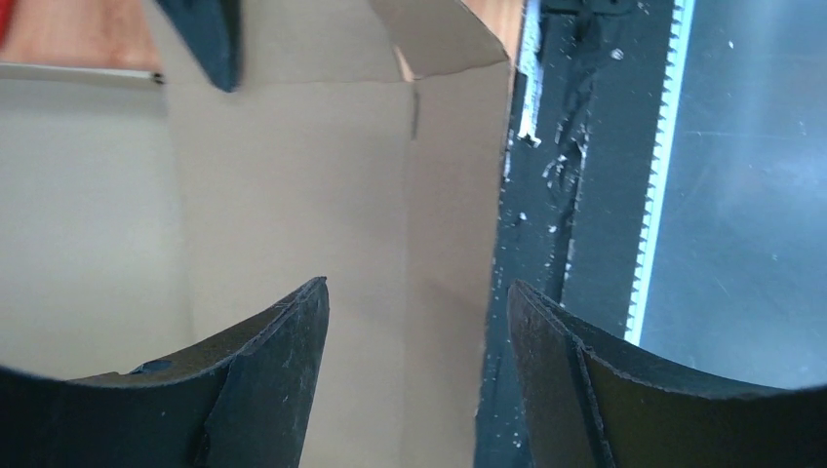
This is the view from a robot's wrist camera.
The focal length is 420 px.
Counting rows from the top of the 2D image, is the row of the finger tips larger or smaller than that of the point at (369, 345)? The row number is smaller for the finger tips.
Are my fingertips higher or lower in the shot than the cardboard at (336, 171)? The fingertips are lower in the shot.
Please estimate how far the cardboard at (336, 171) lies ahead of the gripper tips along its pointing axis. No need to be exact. Around 85 mm forward.
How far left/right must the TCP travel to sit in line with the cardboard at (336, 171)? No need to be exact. It's 43 mm to the left.
